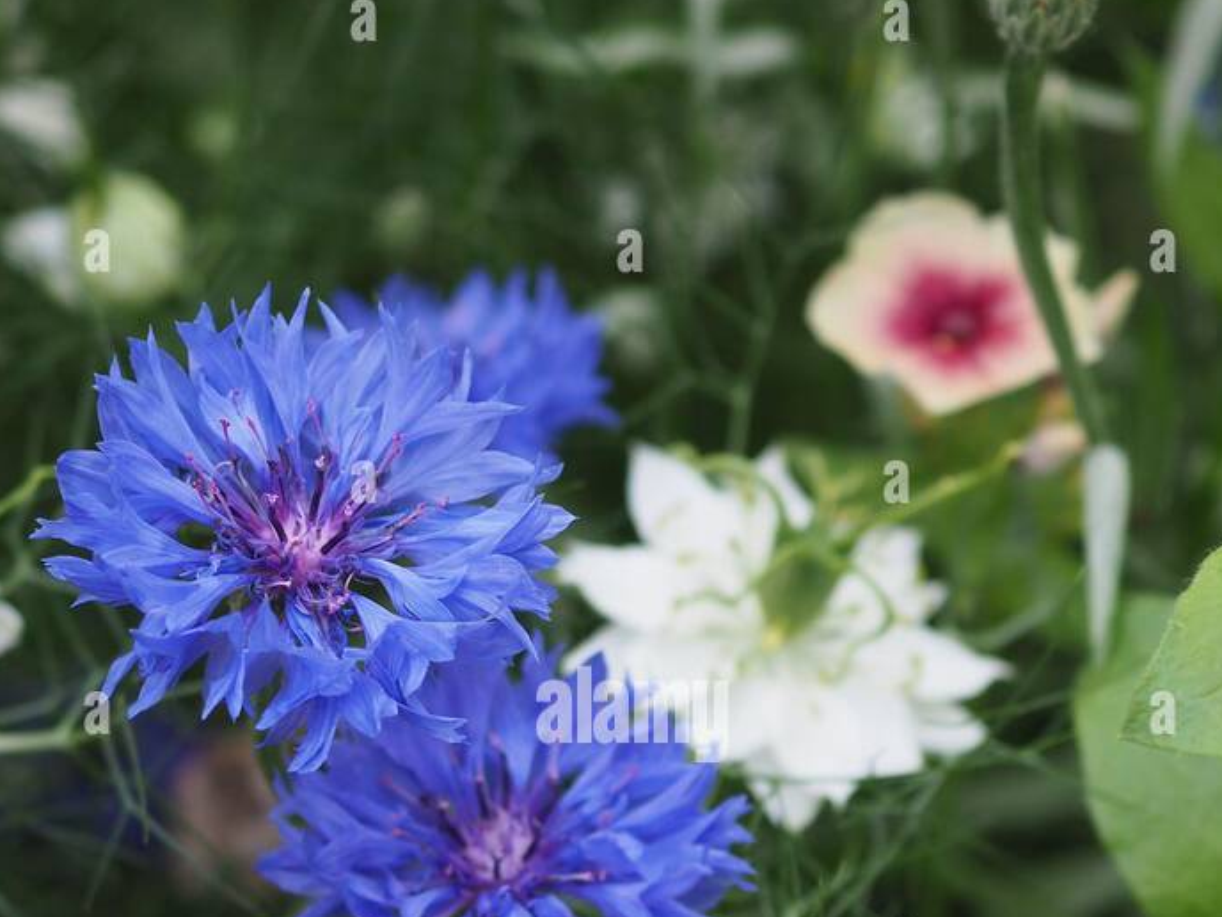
Input: Work out how far the cornflower center at x=302, y=519 is from the camera's viewpoint. In centimeters, please.
Output: 29.4cm
Input: How much distance separates the camera from the point at x=379, y=406 in centimeters?
Output: 29.7cm
Input: The point at x=476, y=797 is how far from the cornflower center at x=302, y=519 in centimeters?
Output: 3.1cm
Input: At what distance from the camera does the point at x=274, y=345 appear in centimeters?
Output: 29.7cm
Input: how far is it the point at x=379, y=406 to the point at x=274, y=345
In centimeters, please.
Output: 0.9cm
